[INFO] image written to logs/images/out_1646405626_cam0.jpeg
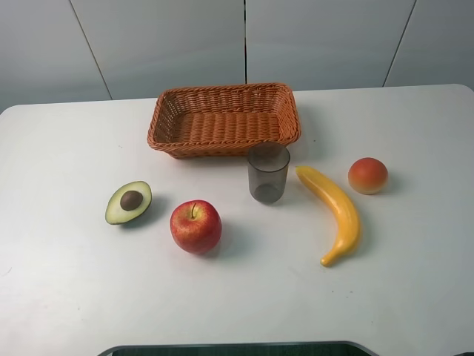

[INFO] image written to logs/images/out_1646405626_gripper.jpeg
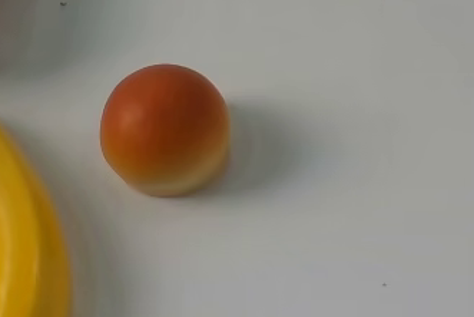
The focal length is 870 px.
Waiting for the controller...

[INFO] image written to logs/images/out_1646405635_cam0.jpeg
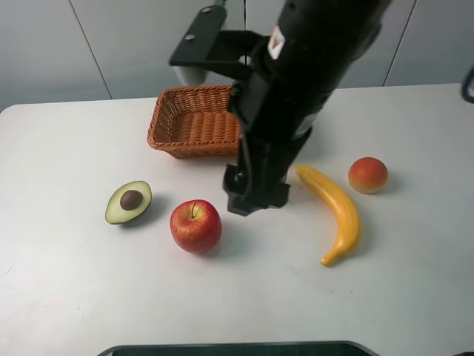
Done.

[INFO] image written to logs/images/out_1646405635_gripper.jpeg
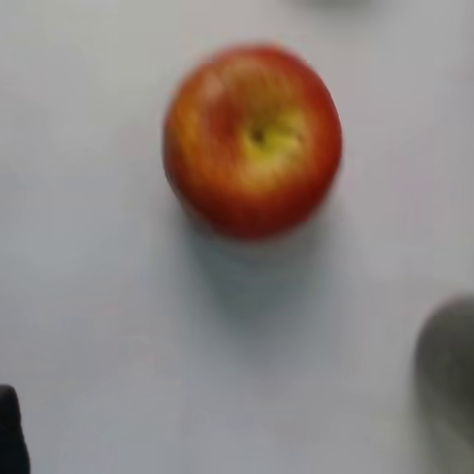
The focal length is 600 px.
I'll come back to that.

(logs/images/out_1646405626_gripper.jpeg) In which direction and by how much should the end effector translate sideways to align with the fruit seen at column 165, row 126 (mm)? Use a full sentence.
Centering the tool tip on the fruit seen at column 165, row 126 calls for a sideways translation of 21 millimetres left.
